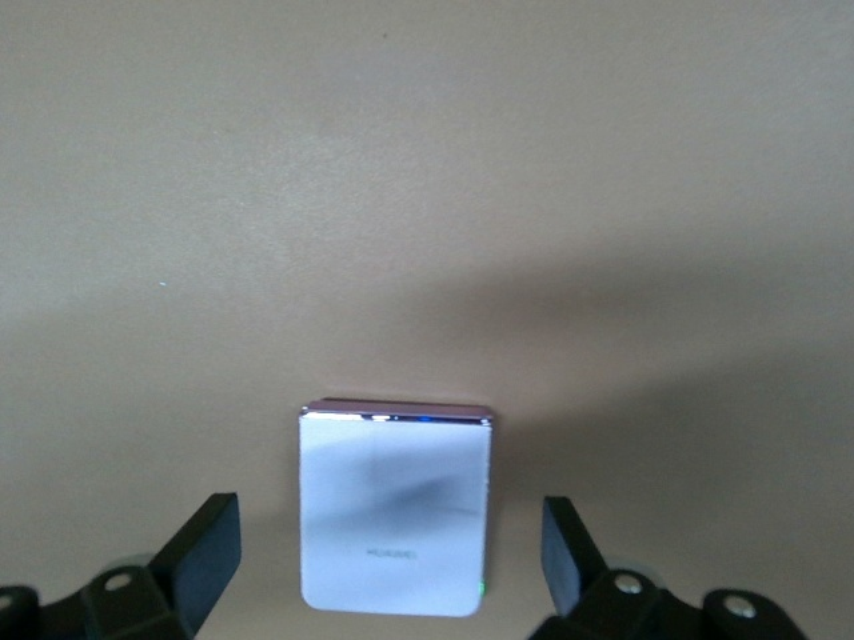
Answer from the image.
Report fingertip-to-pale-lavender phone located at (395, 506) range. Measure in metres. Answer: 0.04 meters
